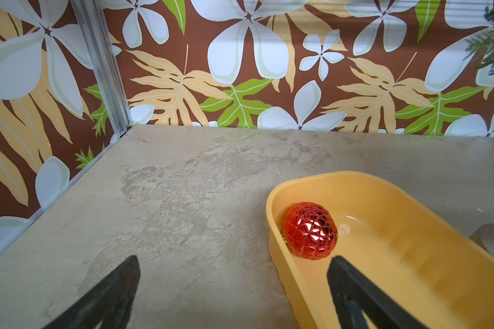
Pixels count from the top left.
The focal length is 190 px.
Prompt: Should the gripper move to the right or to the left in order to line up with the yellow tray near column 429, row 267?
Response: right

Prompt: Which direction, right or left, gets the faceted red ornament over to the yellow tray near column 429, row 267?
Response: right

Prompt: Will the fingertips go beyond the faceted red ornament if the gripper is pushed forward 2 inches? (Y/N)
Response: N

